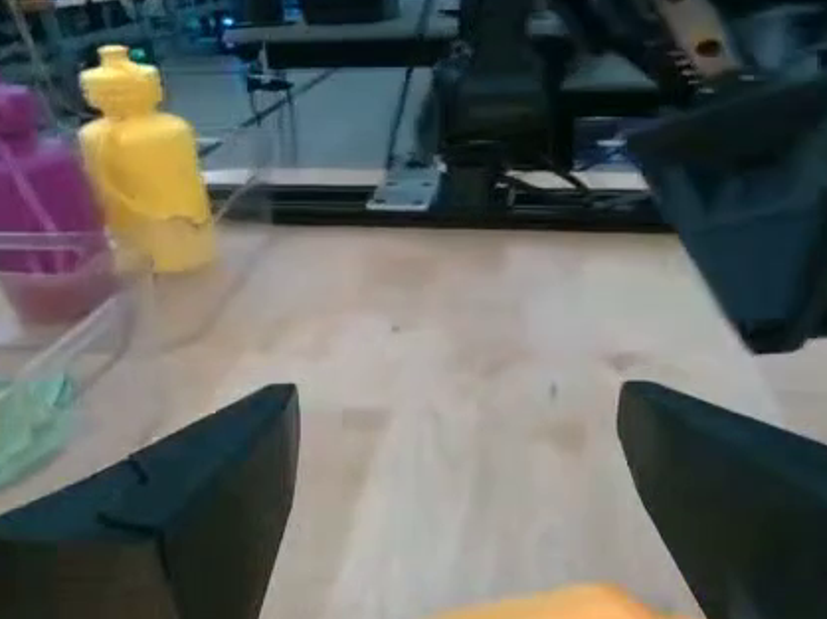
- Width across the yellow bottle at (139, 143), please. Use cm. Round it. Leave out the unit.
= 9
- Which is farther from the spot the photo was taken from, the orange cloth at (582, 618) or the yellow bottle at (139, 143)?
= yellow bottle
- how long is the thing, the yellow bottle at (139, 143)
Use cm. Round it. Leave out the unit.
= 19
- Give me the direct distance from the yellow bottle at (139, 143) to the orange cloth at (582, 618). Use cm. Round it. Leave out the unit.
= 44
